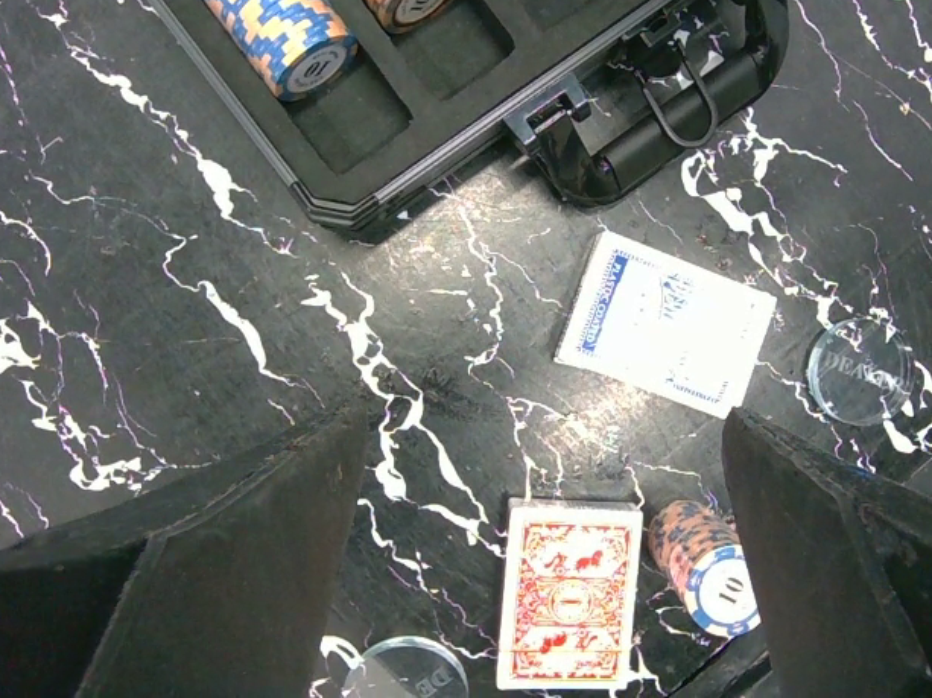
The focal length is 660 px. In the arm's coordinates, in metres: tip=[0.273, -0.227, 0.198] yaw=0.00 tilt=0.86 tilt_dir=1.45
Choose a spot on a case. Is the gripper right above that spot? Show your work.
Case: at (472, 81)
Spot straight below the gripper: (492, 367)
Offset right in the picture ~ -0.012 m
Offset up in the picture ~ 0.126 m
Picture right, in the arm's axes = (cos(yaw), sin(yaw)) = (cos(0.00), sin(0.00)) = (1.000, 0.000)
Picture up, in the arm's axes = (-sin(yaw), cos(yaw)) = (0.000, 1.000)
Move = offset right * picture right + offset up * picture up = -0.012 * (1.000, 0.000) + 0.126 * (0.000, 1.000) = (-0.012, 0.126) m
Target = tip + move = (0.273, -0.227) + (-0.012, 0.126) = (0.261, -0.101) m
Length of the move = sqrt((-0.012)**2 + 0.126**2) = 0.127 m
Lined up (within 0.02 m)? 0.127 >= 0.02, so no
